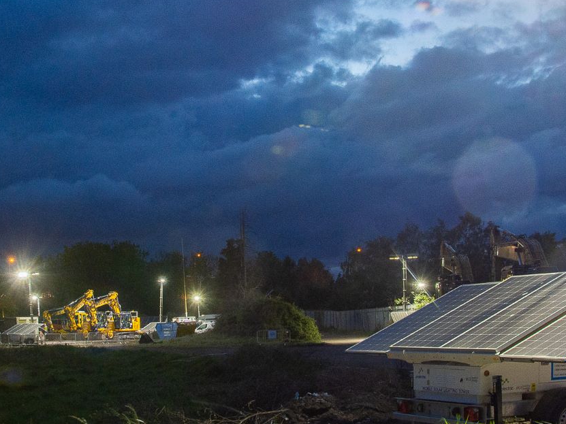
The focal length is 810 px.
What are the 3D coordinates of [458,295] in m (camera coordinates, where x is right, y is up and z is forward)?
(3.25, -1.55, 15.59)

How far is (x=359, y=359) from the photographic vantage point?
32.6m

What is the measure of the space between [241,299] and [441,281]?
135ft

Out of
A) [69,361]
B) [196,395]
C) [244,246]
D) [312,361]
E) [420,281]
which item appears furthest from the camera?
[244,246]

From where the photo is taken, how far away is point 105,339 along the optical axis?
62.5 metres

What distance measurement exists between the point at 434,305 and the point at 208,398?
932 centimetres

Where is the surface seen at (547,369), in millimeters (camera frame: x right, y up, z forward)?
(3663, -2188, 11766)

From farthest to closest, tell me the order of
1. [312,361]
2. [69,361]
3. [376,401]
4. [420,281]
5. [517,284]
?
[420,281], [69,361], [312,361], [376,401], [517,284]

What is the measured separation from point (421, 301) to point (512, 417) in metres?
26.9

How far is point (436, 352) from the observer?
11.7m

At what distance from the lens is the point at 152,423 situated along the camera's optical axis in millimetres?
17025

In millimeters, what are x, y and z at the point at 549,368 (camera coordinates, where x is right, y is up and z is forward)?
(3714, -2177, 11808)

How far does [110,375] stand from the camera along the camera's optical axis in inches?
1292

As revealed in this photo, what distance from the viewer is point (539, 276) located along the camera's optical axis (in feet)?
48.3

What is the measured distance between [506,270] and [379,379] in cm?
514

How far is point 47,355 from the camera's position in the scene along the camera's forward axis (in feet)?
140

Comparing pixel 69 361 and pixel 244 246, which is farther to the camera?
pixel 244 246

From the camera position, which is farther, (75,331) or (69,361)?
(75,331)

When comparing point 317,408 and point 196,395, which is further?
point 196,395

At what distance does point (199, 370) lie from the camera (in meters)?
30.5

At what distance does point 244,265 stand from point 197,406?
49999mm

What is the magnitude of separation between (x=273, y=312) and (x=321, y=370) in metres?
28.3

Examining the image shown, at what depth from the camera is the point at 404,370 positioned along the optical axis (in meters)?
17.3
